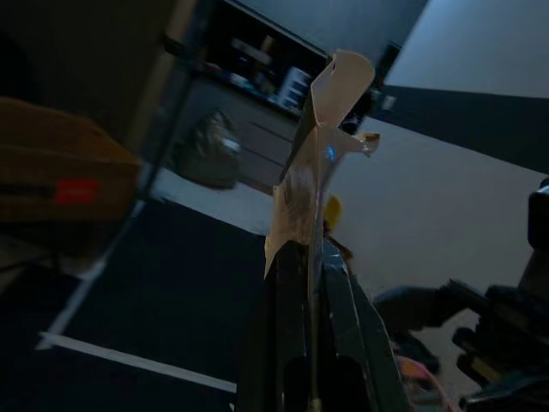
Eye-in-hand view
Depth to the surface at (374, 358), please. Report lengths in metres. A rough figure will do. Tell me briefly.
Along the camera's viewing axis, the surface at (374, 358) is 0.07 metres out.
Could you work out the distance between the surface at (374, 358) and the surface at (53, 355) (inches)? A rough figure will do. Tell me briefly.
The 3D distance between the surface at (374, 358) and the surface at (53, 355) comes to 43 inches.
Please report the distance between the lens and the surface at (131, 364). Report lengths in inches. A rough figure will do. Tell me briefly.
Looking through the camera, the surface at (131, 364) is about 38 inches away.
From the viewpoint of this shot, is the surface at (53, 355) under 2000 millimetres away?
yes
